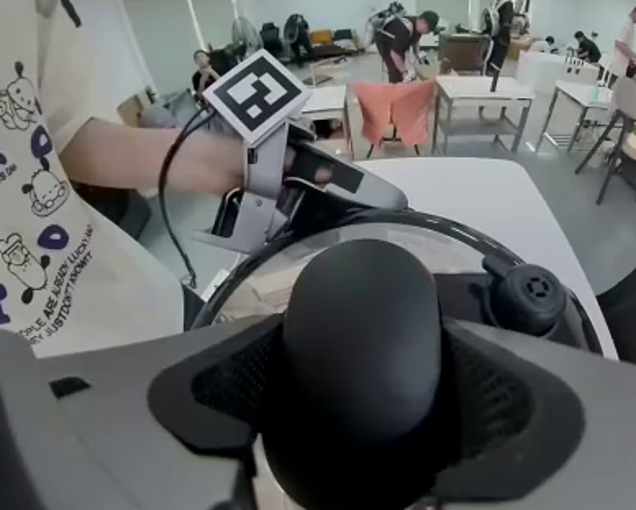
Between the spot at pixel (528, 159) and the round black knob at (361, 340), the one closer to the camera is the round black knob at (361, 340).
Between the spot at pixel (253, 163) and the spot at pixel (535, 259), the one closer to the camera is the spot at pixel (253, 163).
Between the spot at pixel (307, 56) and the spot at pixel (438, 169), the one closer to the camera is the spot at pixel (438, 169).
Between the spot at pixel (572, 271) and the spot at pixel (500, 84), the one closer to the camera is the spot at pixel (572, 271).
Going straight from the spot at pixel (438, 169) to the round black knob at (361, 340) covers 57.0 cm.
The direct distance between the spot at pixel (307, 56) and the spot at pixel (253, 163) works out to 530.1 cm.
